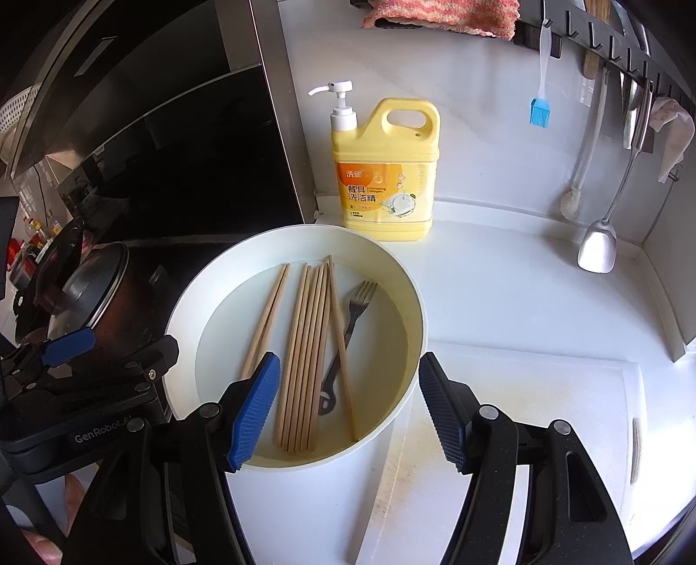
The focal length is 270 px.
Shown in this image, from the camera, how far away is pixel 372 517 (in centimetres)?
18.9

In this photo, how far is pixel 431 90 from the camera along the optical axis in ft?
0.908

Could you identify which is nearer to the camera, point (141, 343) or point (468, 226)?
point (141, 343)

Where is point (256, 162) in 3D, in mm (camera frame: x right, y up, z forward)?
(-134, 195, 338)

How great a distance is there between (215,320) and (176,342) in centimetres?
20.6

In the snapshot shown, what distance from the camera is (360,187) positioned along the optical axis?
33.7 cm

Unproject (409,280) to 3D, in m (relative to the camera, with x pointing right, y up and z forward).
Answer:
(0.061, 0.016, 0.264)

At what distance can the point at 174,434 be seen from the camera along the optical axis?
0.064 m

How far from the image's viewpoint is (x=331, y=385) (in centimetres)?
26.4

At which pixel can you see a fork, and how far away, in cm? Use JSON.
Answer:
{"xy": [348, 330], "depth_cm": 29.6}

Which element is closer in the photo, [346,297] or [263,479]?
[263,479]

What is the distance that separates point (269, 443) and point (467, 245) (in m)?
0.390

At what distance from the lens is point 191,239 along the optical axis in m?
0.492

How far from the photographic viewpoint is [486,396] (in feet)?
0.807

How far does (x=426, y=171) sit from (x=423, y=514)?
38.5 cm

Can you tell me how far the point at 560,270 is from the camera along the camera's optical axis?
0.344m

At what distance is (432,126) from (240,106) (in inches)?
9.68

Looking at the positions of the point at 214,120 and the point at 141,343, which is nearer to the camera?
the point at 141,343
